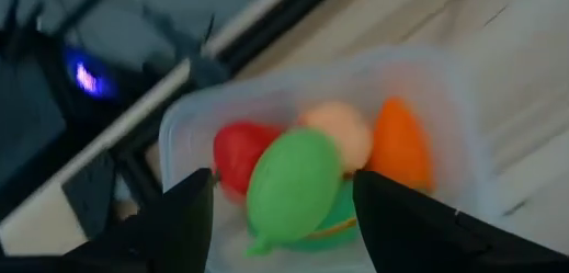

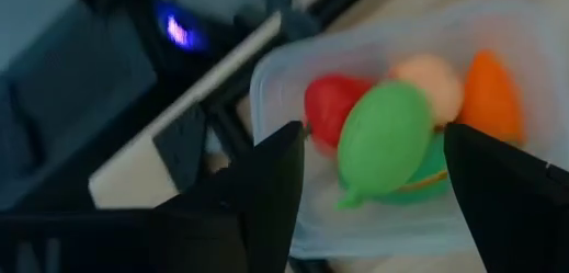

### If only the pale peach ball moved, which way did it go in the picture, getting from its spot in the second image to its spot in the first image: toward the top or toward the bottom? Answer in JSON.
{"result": "toward the bottom"}

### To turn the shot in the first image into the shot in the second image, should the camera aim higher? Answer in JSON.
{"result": "no"}

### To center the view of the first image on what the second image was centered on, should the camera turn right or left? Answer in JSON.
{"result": "left"}

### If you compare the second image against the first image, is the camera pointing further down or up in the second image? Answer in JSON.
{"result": "down"}

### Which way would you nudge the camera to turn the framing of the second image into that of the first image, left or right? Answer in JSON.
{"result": "right"}

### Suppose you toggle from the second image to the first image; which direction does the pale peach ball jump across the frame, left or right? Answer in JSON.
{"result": "left"}

